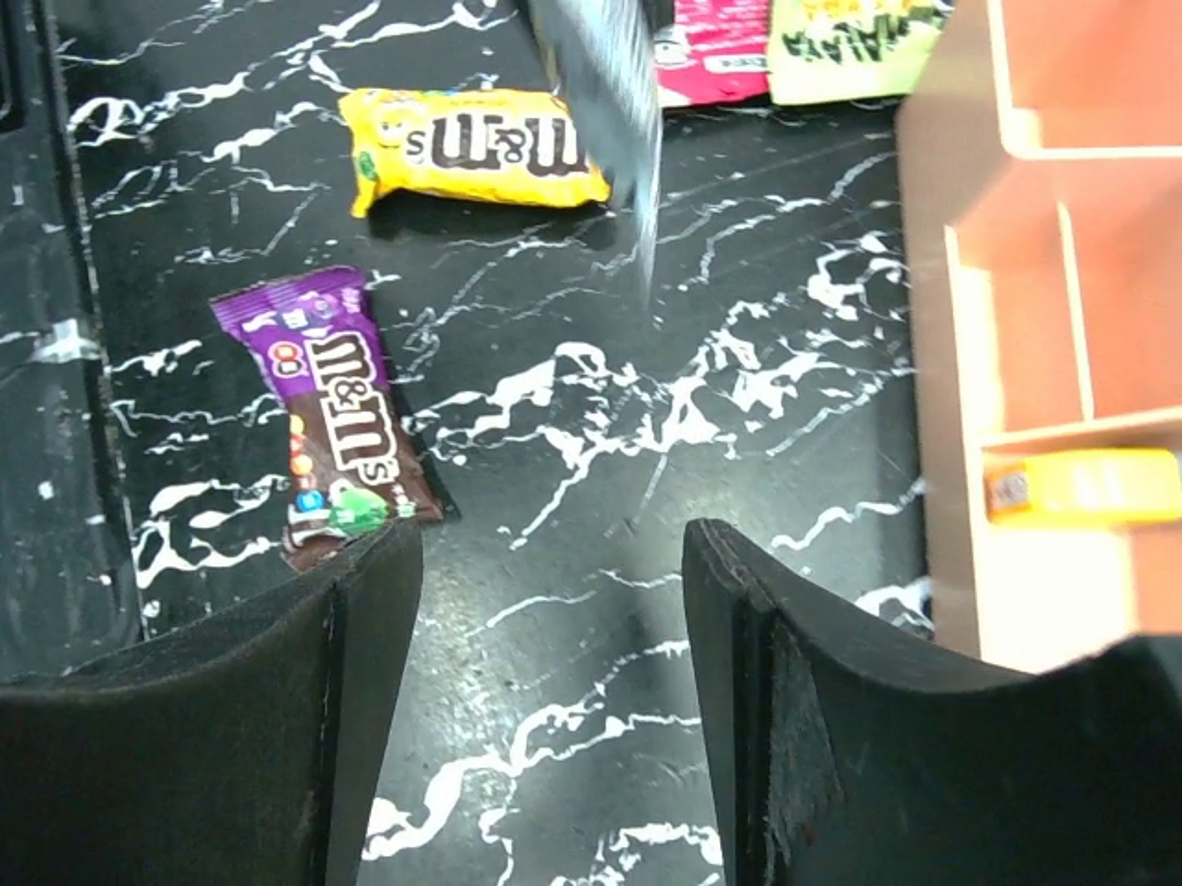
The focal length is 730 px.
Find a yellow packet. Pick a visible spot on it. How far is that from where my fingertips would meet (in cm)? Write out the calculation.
Where the fingertips would meet: at (552, 531), depth: about 14.9 cm
Yellow packet: at (499, 146), depth: about 30.8 cm
Forward = object depth - fingertip depth = 30.8 - 14.9 = 15.9 cm
Right of the fingertips: about -3.1 cm
Down from the fingertips: about -14.6 cm
Total distance = sqrt(forward^2 + right^2 + down^2) = sqrt(15.9^2 + (-3.1)^2 + (-14.6)^2) = 21.8 cm
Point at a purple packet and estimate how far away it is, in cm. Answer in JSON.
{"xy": [305, 327], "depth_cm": 30.5}
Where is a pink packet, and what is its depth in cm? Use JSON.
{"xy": [711, 56], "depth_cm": 32.2}
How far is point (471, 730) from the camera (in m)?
0.281
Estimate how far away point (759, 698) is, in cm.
9.0
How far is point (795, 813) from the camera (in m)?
0.076
